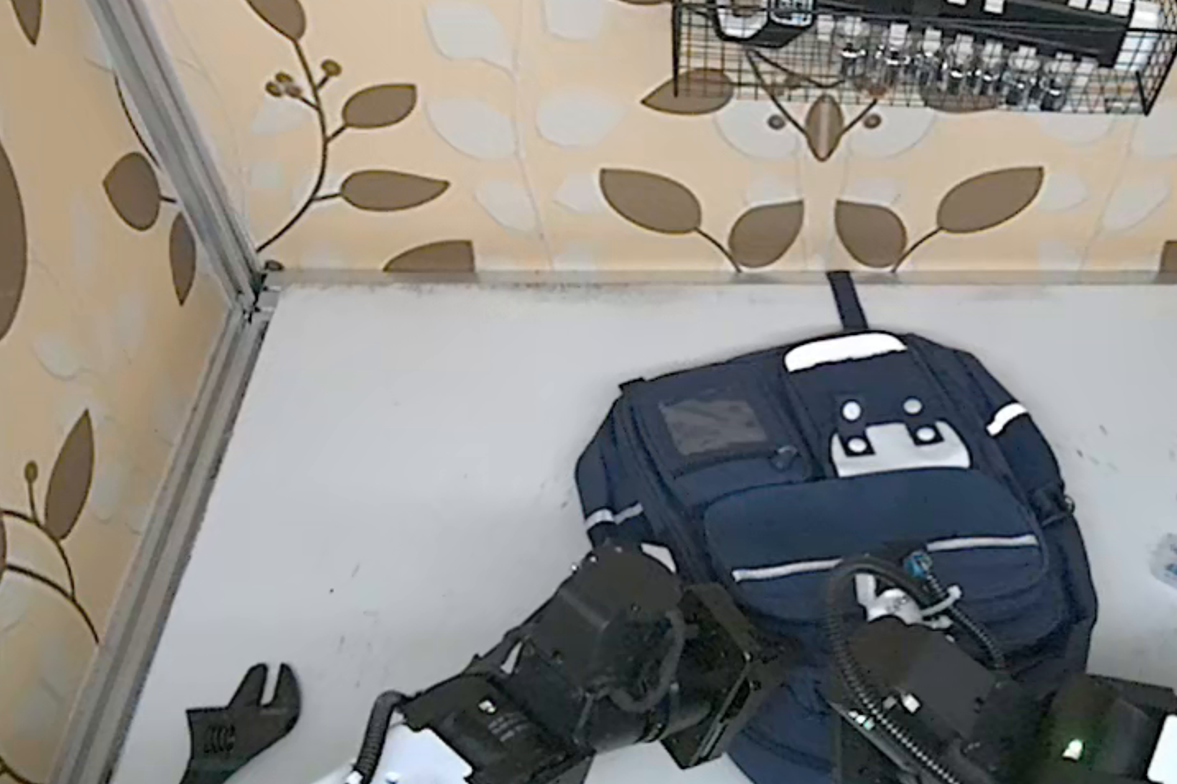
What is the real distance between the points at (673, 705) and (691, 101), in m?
0.629
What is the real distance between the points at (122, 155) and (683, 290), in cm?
52.4
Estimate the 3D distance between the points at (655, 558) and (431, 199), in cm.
66.1
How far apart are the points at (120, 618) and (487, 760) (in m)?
0.620
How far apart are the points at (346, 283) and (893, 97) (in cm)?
58.1
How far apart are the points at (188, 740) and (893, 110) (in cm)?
80.0
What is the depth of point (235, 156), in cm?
116.4
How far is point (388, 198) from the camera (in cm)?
119.8
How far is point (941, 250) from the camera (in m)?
1.244
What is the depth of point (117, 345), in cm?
105.8
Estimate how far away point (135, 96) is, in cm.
107.1
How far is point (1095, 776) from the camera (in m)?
0.550
